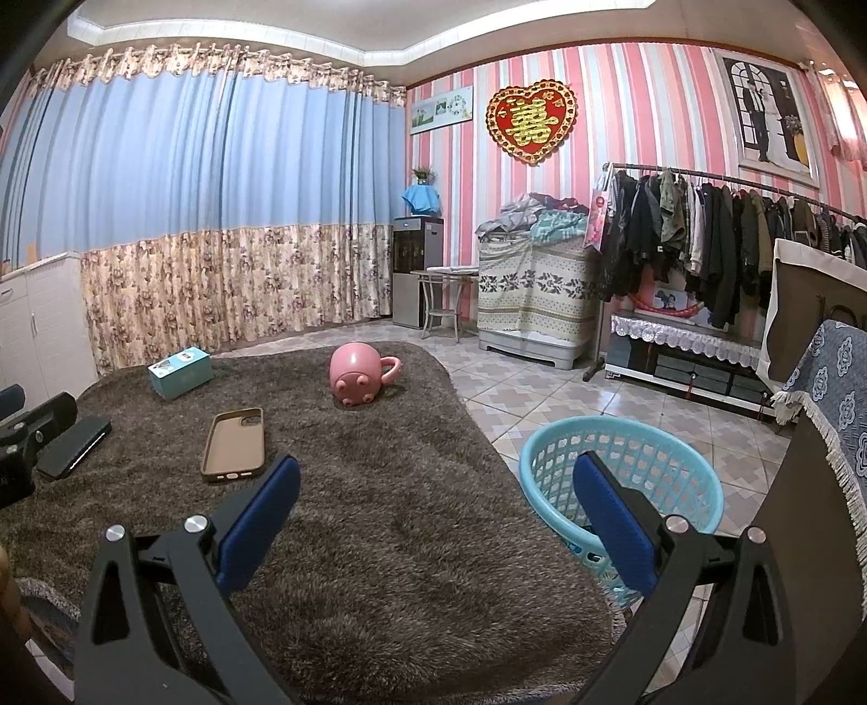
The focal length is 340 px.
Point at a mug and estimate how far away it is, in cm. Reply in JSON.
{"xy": [358, 375], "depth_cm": 44.2}
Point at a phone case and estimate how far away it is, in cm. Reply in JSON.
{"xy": [234, 445], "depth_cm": 33.7}
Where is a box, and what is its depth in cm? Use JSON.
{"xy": [180, 373], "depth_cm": 43.8}
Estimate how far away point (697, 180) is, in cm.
136.0
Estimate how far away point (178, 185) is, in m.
1.634
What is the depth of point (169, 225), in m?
1.685
